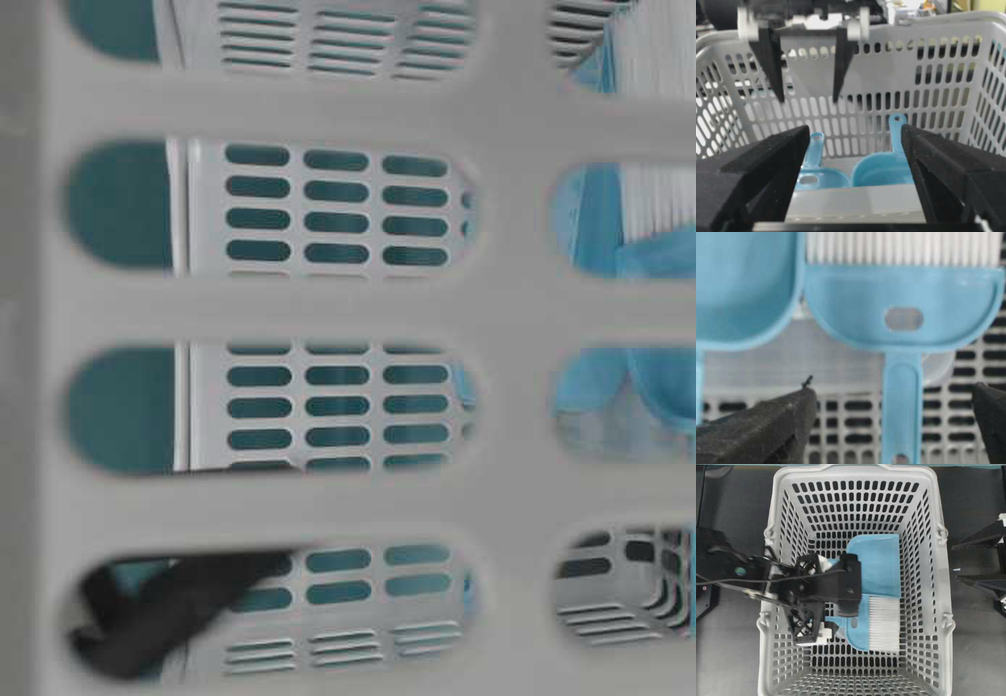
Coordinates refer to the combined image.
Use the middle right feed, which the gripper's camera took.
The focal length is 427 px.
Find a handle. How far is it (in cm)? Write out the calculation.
Location: (901, 420)
Edge pixels: (881, 417), (921, 417)
Size in the image = 921 - 881 = 40 px
Actual size: about 2.6 cm
Depth = focal length * actual size / size in the image = 427 * 2.6 / 40 = 27.8 cm
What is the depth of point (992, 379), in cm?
36.6
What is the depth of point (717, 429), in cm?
10.7
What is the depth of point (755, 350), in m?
0.28
